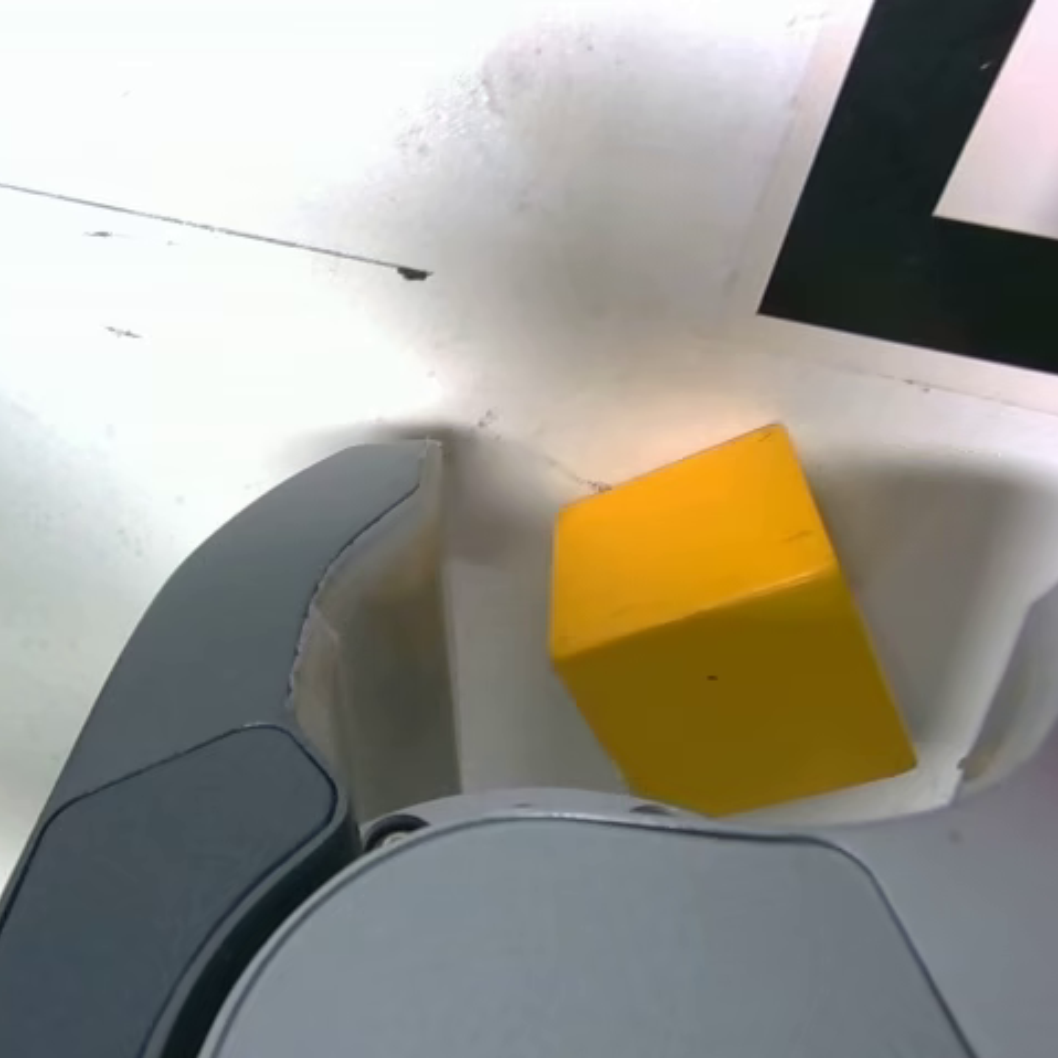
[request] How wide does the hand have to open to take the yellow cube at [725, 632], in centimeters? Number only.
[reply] 3.9
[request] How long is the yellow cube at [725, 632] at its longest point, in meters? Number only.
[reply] 0.055
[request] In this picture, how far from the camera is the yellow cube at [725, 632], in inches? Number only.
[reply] 4.5
